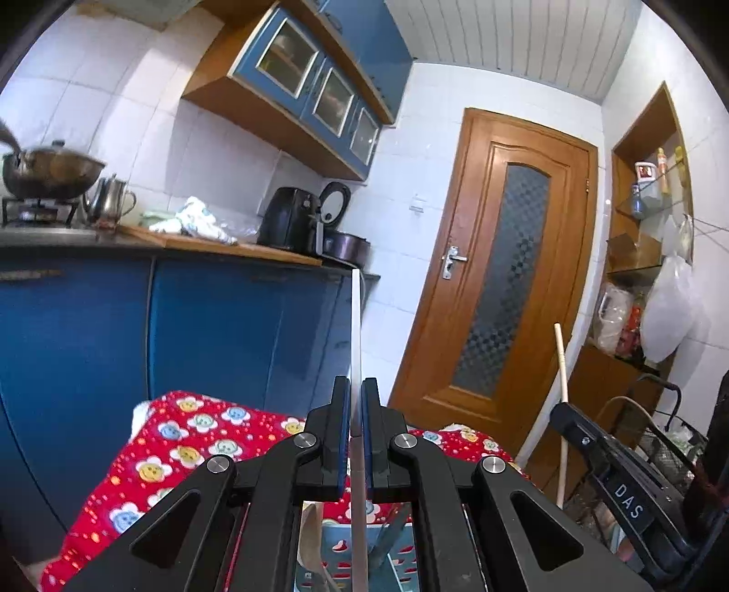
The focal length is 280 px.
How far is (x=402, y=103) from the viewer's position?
143.0cm

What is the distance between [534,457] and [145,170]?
2154 millimetres

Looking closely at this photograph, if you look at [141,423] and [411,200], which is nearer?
[141,423]

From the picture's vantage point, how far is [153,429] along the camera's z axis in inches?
10.14

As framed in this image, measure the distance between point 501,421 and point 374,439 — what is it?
160.0 cm

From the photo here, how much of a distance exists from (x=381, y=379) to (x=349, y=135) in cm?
135.0

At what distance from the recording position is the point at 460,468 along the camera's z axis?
0.233ft

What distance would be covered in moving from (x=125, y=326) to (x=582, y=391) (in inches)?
63.19

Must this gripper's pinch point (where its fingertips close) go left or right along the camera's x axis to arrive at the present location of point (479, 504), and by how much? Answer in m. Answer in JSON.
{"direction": "right", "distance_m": 0.034}

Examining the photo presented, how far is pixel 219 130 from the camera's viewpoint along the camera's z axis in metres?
0.88

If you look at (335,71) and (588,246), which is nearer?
(335,71)

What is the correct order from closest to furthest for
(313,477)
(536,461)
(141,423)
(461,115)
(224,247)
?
(313,477) < (141,423) < (224,247) < (536,461) < (461,115)

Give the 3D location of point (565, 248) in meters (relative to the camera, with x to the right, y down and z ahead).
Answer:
(1.093, -0.337, 1.167)

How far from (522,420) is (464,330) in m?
0.63

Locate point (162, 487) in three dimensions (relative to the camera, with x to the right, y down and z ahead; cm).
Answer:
(-19.4, 17.4, 18.7)

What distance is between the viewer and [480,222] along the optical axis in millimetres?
1327

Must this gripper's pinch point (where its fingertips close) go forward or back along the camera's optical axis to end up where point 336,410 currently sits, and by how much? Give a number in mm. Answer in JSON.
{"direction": "back", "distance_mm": 34}

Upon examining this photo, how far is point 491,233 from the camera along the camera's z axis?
1.31 meters

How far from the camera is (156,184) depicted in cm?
74.4

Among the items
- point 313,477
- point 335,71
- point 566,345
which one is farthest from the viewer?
point 566,345

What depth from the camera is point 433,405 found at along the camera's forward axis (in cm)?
147.7

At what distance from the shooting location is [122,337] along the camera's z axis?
0.41 m

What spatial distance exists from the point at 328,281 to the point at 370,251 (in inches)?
21.84

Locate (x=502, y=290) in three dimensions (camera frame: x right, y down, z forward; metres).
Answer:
(0.747, -0.111, 1.320)

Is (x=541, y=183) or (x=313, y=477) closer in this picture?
(x=313, y=477)

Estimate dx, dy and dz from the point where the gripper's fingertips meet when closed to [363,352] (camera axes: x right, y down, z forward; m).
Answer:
(0.032, 0.199, 1.504)

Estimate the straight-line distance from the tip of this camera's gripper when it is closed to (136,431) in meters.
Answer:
0.39
